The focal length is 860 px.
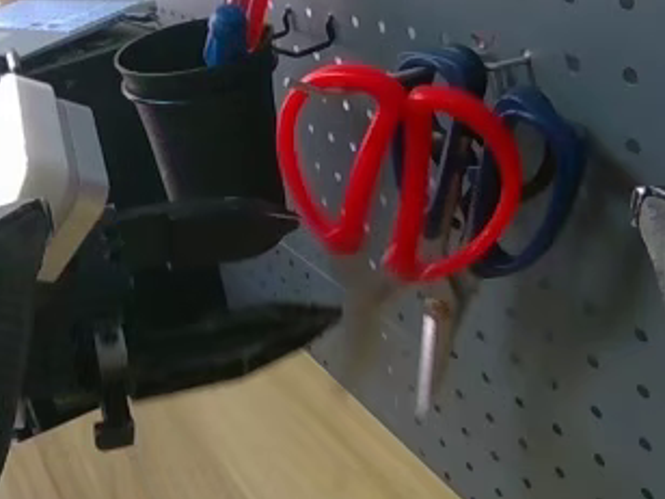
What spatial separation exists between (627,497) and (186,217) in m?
0.235

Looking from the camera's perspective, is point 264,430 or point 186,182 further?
point 264,430

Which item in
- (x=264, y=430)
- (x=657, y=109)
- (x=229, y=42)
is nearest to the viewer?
(x=657, y=109)

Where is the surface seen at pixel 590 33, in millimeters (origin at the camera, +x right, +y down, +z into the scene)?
(88, -74, 289)

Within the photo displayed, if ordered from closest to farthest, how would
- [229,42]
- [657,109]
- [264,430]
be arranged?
1. [657,109]
2. [229,42]
3. [264,430]

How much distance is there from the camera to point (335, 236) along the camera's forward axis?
1.027ft

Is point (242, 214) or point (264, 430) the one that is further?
point (264, 430)

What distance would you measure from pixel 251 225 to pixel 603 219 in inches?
5.08

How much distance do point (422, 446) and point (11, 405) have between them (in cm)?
49.4

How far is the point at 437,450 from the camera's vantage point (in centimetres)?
54.6

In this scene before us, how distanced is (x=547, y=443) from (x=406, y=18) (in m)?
0.215

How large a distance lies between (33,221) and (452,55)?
0.771 feet

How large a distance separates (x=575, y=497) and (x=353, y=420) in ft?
0.572

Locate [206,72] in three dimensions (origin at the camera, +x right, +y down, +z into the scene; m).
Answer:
(-0.059, -0.083, 0.392)

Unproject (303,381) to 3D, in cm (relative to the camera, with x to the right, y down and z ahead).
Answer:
(-2.1, 9.2, 61.9)

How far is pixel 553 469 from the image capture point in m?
0.436

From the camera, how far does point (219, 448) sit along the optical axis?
569 millimetres

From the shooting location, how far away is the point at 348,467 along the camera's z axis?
0.529 m

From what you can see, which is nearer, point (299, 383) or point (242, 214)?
point (242, 214)

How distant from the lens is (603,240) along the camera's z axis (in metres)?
0.326

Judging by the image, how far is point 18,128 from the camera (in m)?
0.216

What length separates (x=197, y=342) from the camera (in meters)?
0.290

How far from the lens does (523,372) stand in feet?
1.394
